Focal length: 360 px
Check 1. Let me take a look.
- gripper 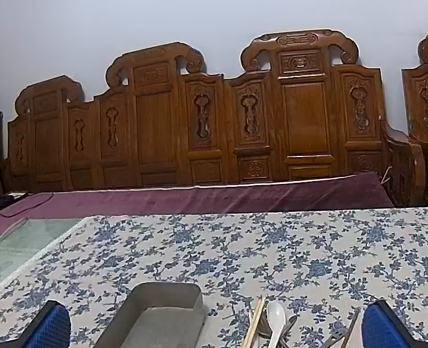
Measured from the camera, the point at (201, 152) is 165 cm away.
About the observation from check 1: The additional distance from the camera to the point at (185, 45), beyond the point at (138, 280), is 93 cm.
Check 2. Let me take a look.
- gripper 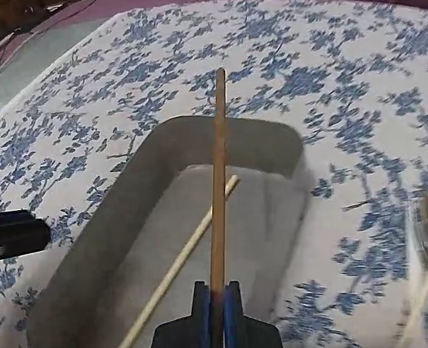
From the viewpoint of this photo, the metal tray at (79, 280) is 22 cm away.
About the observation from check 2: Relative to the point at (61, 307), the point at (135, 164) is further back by 6 cm.
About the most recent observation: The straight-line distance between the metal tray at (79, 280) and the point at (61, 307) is 2 cm.
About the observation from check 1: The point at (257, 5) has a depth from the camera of 151 cm.
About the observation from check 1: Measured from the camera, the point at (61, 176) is 189 cm away.
